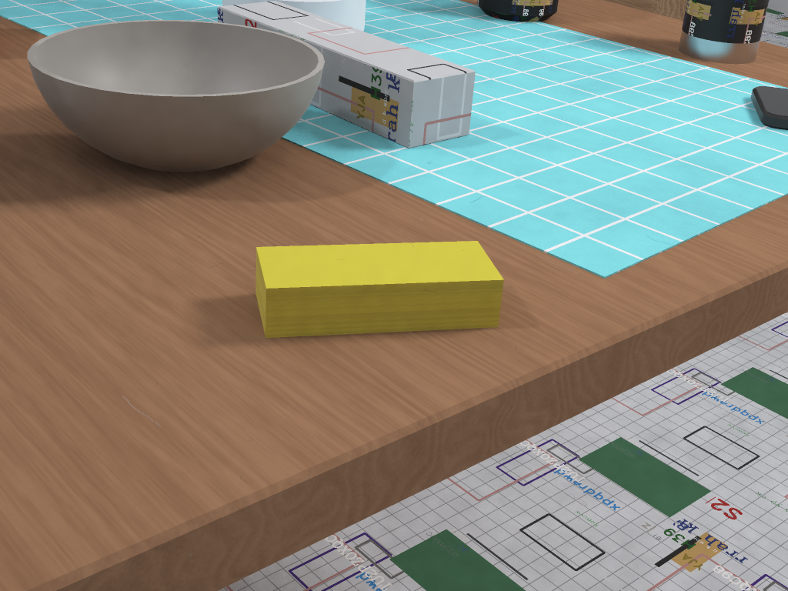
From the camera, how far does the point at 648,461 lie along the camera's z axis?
1.42 meters

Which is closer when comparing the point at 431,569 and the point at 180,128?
the point at 180,128

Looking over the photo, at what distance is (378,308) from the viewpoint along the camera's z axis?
37.5cm

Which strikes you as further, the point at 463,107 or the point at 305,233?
the point at 463,107

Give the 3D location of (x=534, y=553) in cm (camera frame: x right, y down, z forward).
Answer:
(16.4, 30.2, 123.9)

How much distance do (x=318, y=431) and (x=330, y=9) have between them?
1.526 feet

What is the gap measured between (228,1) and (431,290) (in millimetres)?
433

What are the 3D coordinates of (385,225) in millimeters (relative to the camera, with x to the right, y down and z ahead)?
(-4, -31, 466)

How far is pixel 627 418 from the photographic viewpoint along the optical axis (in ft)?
4.96

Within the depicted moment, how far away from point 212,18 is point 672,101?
1.121ft

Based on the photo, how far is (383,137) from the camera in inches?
22.42

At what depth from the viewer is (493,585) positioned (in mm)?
1187

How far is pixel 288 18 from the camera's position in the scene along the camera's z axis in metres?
0.64

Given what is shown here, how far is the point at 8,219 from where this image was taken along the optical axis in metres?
0.44

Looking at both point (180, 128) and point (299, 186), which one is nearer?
point (180, 128)

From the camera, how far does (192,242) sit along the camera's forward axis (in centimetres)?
43.7

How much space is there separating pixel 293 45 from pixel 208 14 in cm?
27.3
